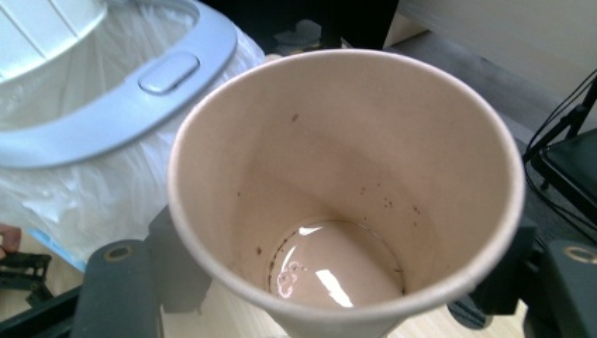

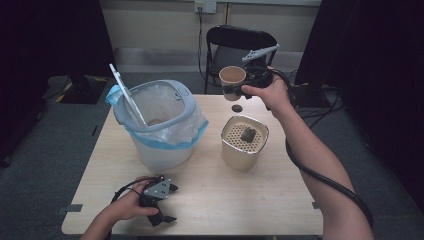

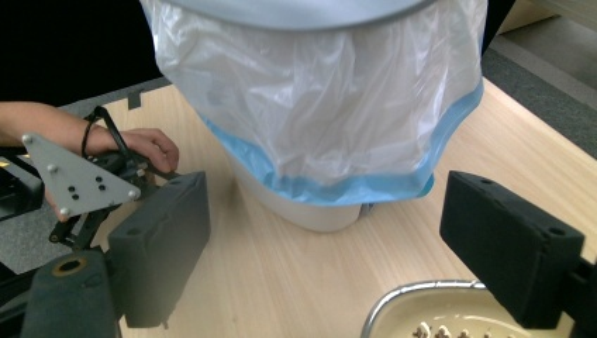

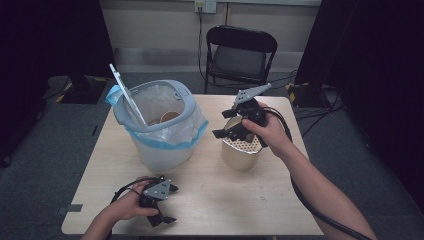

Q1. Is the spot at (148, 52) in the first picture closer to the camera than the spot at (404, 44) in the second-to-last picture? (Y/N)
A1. N

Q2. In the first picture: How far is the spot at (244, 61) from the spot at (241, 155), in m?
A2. 0.141 meters

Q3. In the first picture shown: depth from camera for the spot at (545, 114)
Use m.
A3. 1.493 meters

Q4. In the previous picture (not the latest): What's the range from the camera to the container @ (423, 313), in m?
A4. 0.182 meters

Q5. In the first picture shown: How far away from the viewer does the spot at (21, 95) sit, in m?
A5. 0.247 meters

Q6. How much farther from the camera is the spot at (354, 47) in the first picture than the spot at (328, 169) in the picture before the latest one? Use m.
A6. 1.325 meters

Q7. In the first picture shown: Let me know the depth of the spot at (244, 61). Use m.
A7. 0.221 meters

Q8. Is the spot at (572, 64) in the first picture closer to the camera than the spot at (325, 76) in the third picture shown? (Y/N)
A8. N

